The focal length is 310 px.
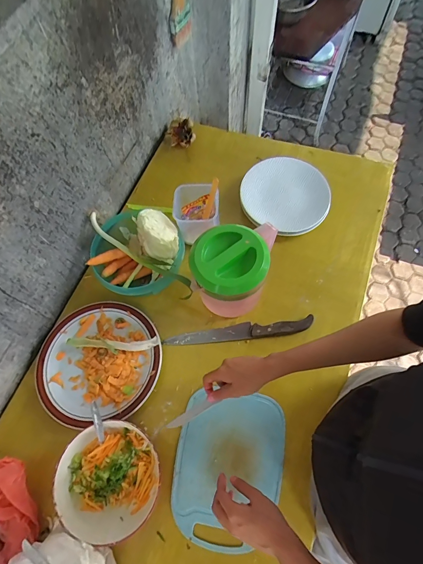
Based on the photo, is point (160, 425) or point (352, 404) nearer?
point (352, 404)

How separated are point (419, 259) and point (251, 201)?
53.10 inches

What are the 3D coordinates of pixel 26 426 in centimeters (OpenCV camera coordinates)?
(-35.5, 27.9, 58.0)

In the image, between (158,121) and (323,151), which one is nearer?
(323,151)

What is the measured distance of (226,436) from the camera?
1.761 feet

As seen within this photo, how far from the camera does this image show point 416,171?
1.872 meters

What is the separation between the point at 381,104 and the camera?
2227mm

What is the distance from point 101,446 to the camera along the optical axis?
504 mm

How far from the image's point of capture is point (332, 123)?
2153mm

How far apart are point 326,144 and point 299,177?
5.229 ft

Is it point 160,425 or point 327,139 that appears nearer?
point 160,425

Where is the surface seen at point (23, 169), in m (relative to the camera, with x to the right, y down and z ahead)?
(-0.300, -0.177, 0.509)

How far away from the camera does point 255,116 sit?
1359mm

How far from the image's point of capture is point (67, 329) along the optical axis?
64.0 cm

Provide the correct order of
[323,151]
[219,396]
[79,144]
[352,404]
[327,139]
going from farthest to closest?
[327,139]
[323,151]
[79,144]
[219,396]
[352,404]

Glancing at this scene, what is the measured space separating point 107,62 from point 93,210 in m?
0.282

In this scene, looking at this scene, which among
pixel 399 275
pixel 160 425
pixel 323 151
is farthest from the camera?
pixel 399 275

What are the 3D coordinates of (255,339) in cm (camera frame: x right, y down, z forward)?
(8.9, 11.7, 60.9)

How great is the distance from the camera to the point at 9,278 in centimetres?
53.8

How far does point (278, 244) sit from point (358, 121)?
6.430ft

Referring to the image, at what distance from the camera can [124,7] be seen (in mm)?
638

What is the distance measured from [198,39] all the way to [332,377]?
99.9 centimetres

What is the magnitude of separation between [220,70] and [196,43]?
9.6cm
